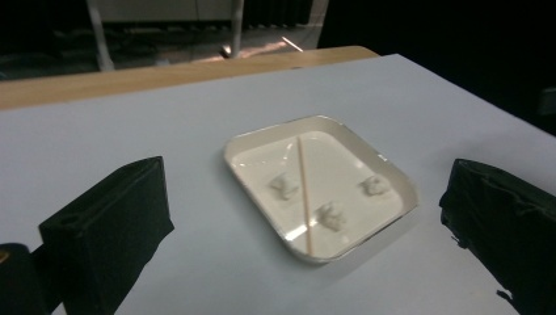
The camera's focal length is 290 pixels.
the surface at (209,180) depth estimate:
260 millimeters.
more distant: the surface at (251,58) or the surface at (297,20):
The surface at (297,20).
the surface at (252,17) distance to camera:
2156 millimeters.
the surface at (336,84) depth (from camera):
446 millimeters.
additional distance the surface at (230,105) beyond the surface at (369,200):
82 millimeters.
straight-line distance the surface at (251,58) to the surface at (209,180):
317 millimeters.
